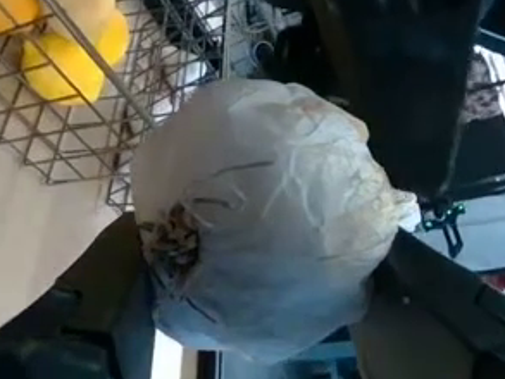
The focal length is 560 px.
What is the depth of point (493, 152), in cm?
325.3
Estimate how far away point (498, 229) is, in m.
3.465
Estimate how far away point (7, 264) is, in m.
0.363
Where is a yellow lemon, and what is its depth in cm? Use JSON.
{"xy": [50, 49], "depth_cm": 40.4}
